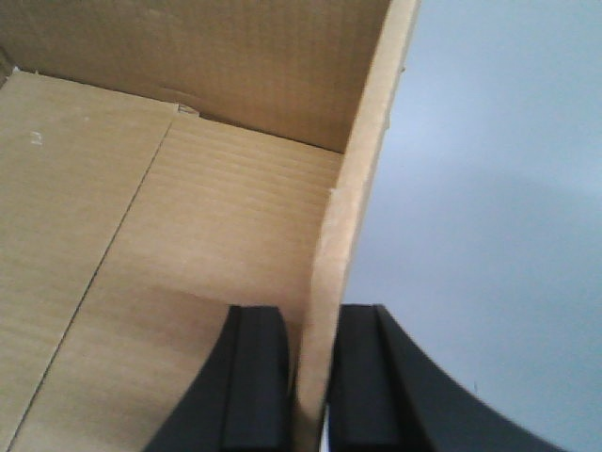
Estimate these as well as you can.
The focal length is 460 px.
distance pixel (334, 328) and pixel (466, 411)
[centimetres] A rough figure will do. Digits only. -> 3
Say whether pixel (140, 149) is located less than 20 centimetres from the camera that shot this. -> no
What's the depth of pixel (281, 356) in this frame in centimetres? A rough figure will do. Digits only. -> 9
